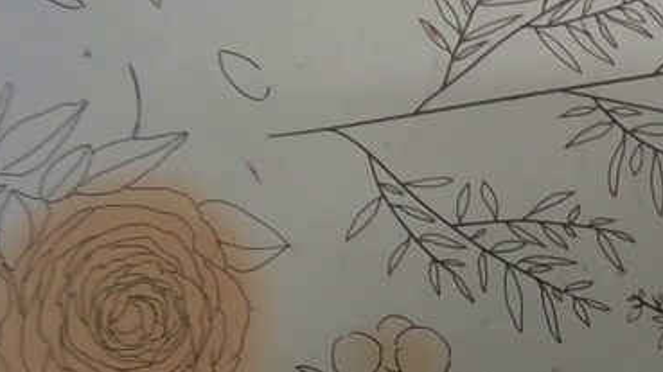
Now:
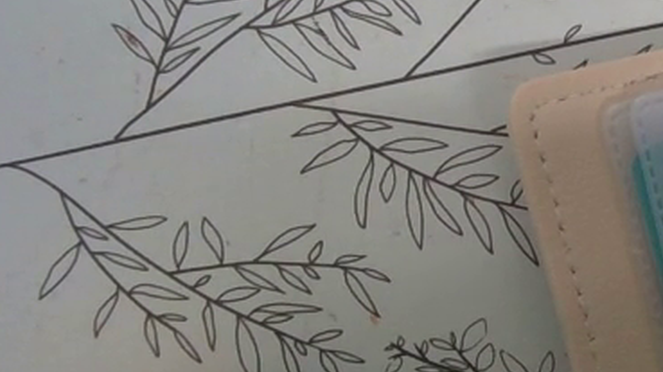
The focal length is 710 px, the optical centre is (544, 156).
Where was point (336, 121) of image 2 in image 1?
[596, 106]
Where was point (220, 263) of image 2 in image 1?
[494, 219]
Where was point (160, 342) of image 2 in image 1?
[441, 283]
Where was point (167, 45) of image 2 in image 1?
[462, 38]
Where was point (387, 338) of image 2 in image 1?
[630, 290]
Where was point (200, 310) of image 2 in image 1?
[475, 257]
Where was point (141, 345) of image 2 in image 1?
[425, 285]
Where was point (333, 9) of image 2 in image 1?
[597, 15]
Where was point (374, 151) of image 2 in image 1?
[626, 133]
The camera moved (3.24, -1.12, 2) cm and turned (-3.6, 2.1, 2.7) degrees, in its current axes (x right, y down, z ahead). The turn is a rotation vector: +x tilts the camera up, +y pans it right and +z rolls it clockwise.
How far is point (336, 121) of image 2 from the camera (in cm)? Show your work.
In image 1: (596, 106)
Lens distortion: small
With the camera's turn undone = (596, 106) rotated by (3.6, -2.1, -2.7) degrees = (567, 59)
Disparity in x = 567 - 336 = 231 px
Pixels from centre = 567 - 544 = 23 px
Depth = (focal length * move right - pixels from centre * move ahead) / disparity = (710 * 3.24 - 23 * 2) / 231 = (2300.4 - 46) / 231 = 2254.4 / 231 = 9.8 cm
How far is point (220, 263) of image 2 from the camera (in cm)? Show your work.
In image 1: (494, 219)
Lens distortion: small
With the camera's turn undone = (494, 219) rotated by (3.6, -2.1, -2.7) degrees = (470, 177)
Disparity in x = 470 - 220 = 250 px
Pixels from centre = 470 - 544 = -74 px
Depth = (focal length * move right - pixels from centre * move ahead) / disparity = (710 * 3.24 - (-74) * 2) / 250 = (2300.4 - (-148)) / 250 = 2448.4 / 250 = 9.8 cm
